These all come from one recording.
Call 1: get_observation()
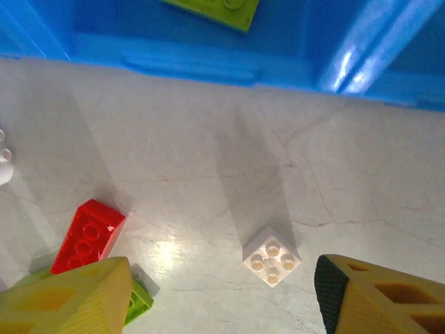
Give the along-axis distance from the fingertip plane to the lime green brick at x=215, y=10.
About 13.4 cm along the axis.
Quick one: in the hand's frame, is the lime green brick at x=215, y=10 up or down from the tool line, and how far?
That's 8.6 cm up, gripper frame.
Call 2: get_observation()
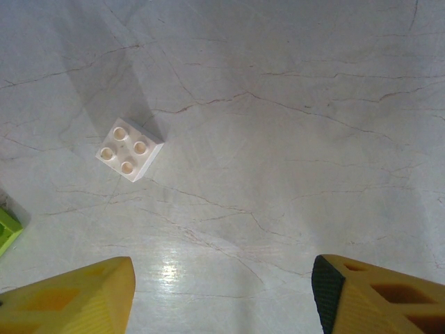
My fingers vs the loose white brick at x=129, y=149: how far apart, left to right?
About 6.1 cm to the left, I think.
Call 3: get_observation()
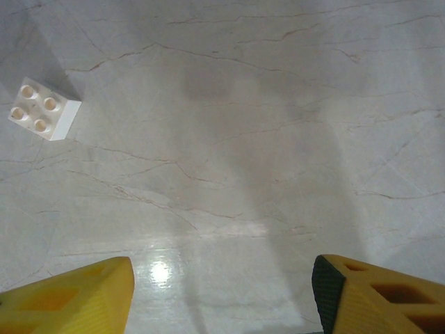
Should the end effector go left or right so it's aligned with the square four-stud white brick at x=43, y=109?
I'm going with left.
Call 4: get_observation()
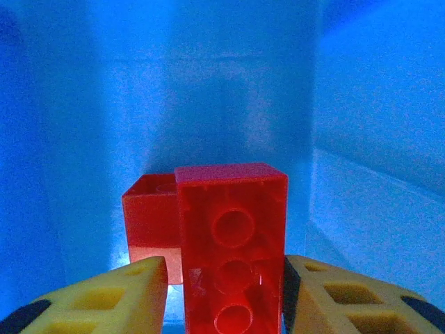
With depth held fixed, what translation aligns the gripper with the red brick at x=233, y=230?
Slide 0.3 cm to the right and 2.1 cm up.
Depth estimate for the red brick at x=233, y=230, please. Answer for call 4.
It's 8.0 cm away.
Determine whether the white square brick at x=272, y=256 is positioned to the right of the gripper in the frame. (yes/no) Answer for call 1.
yes
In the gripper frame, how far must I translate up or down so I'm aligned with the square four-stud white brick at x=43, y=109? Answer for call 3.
The square four-stud white brick at x=43, y=109 is 2.8 cm up.
